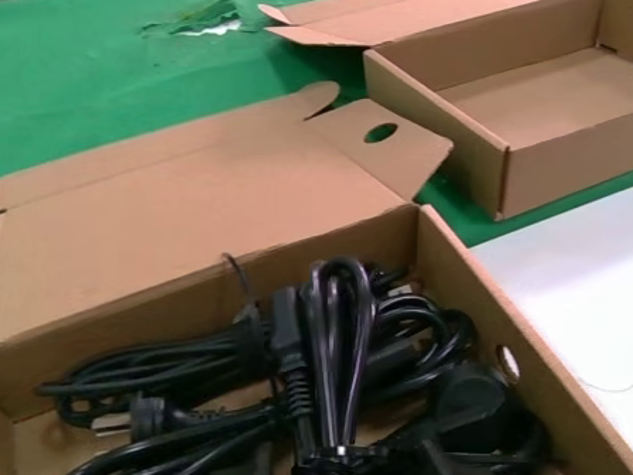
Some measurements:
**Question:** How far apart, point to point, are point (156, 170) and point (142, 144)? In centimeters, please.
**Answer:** 6

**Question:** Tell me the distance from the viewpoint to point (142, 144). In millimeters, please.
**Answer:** 441

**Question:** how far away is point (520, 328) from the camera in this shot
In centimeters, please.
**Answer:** 24

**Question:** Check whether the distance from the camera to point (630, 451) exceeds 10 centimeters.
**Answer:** yes

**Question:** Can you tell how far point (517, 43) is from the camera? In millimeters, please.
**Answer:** 488

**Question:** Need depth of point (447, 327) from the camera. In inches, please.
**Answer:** 11

